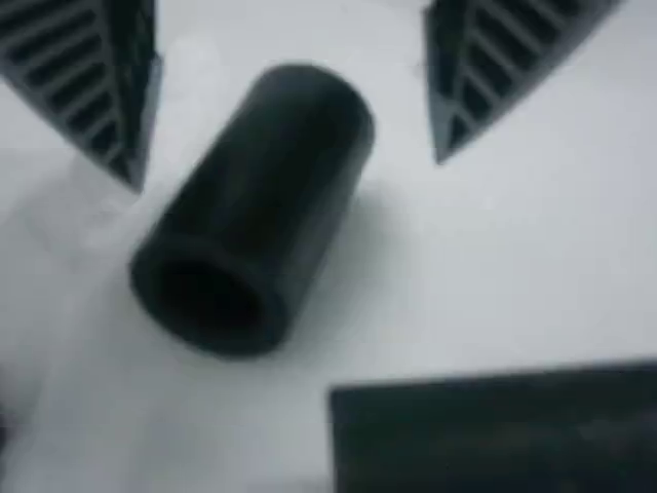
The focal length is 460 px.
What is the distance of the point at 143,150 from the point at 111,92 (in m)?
0.01

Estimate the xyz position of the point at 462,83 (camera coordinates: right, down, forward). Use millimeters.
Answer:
(22, -25, 74)

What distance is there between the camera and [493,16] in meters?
0.06

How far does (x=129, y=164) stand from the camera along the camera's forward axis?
0.277 ft

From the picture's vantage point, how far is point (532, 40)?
0.06 m

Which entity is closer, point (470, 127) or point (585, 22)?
point (585, 22)

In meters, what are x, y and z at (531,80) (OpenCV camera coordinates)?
(0.030, -0.023, 0.067)

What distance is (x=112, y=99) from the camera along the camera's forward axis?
7.7 centimetres

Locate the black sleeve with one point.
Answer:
(257, 205)

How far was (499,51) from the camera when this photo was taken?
2.58 inches

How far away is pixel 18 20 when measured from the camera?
0.06 metres

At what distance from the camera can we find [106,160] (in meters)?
0.08

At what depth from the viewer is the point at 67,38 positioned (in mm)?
69

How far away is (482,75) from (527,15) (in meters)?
0.01

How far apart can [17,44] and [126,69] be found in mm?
15
